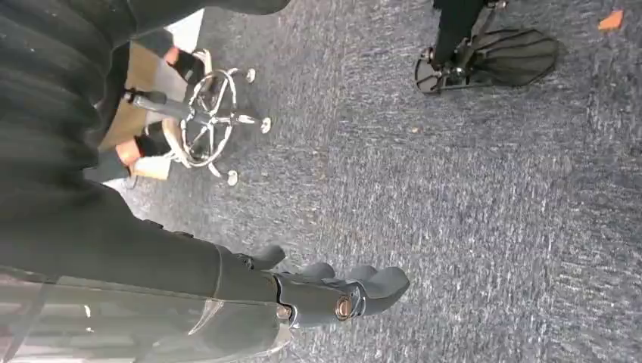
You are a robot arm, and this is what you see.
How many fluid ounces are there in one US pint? 16 US fluid ounces
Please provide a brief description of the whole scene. The photo looks across a floor with a mottled grey covering, with dark mechanical parts, including jointed fingers, extending from the left side. A shiny wheeled base stands at the upper left, and a dark fan-shaped object is near the top. A small orange scrap lies towards the upper right corner.
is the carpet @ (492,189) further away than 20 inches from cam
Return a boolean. true
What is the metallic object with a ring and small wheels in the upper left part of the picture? It appears to be the wheeled base of a stool or chair.
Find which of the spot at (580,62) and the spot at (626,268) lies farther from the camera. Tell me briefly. the spot at (580,62)
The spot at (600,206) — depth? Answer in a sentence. The camera is 23.1 inches from the spot at (600,206).
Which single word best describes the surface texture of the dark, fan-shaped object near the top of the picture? Ribbed
